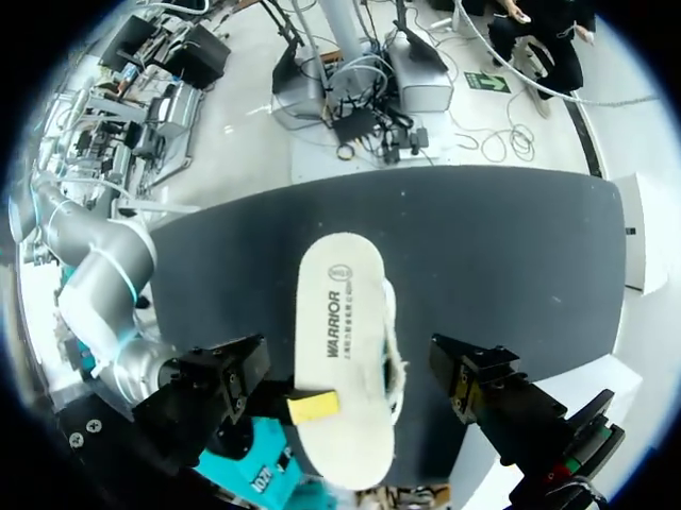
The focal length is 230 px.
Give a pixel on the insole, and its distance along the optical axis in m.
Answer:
(338,340), 0.161 m

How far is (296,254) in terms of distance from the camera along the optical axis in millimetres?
334

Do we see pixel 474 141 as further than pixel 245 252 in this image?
Yes

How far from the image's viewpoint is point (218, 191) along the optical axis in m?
1.21

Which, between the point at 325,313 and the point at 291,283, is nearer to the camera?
the point at 325,313

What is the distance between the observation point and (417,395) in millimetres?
307

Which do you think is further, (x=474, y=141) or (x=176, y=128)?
(x=176, y=128)

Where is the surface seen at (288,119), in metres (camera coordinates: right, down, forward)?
(-0.270, -0.656, 0.862)

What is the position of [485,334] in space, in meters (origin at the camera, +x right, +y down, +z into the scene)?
(0.204, 0.107, 0.274)

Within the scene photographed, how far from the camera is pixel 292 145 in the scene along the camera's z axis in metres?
1.01

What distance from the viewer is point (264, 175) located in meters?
1.11

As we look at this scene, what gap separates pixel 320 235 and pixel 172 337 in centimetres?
51.6

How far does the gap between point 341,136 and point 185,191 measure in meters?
1.24

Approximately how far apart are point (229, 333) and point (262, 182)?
0.96 m

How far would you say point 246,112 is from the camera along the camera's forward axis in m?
1.14

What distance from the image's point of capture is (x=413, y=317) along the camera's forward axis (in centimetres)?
30.0

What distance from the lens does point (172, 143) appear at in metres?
1.24

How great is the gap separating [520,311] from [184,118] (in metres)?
2.12
